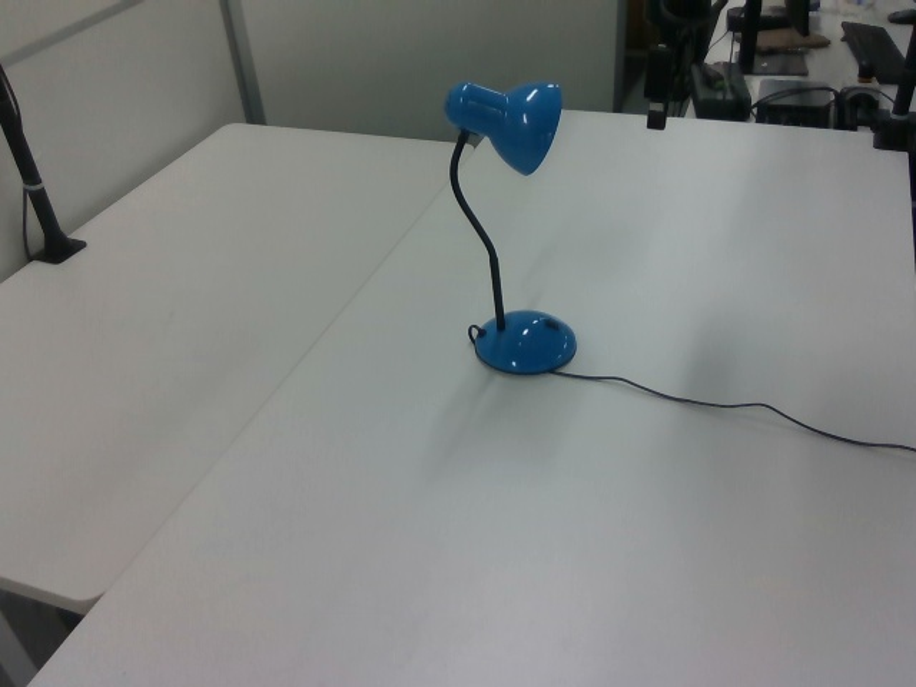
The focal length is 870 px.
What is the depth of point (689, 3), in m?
0.955
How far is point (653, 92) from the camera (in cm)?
98.8
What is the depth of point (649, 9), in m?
0.984
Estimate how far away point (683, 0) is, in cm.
95.3
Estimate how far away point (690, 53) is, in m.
1.039
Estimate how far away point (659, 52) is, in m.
0.964
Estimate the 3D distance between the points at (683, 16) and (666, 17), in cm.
1.9
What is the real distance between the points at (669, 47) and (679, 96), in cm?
14.5
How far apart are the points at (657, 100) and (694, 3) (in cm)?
10.9
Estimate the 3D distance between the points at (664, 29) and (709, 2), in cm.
5.4
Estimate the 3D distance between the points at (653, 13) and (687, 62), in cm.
10.2
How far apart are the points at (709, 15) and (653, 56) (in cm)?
8.3
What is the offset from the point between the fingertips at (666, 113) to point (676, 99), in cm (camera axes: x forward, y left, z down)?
2.9, -2.0, -2.6
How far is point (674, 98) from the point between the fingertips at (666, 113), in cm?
4.3
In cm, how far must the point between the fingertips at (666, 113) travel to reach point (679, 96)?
4.4
